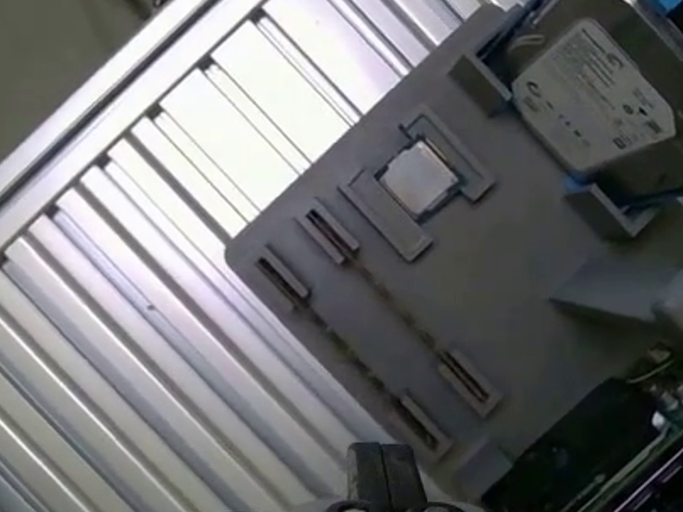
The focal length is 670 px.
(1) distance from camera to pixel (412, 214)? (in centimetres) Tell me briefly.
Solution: Estimated at 36.2 centimeters.
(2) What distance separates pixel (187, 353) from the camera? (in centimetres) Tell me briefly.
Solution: 37.1 centimeters.
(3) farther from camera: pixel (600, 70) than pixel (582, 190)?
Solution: no
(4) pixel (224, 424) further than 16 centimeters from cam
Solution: yes
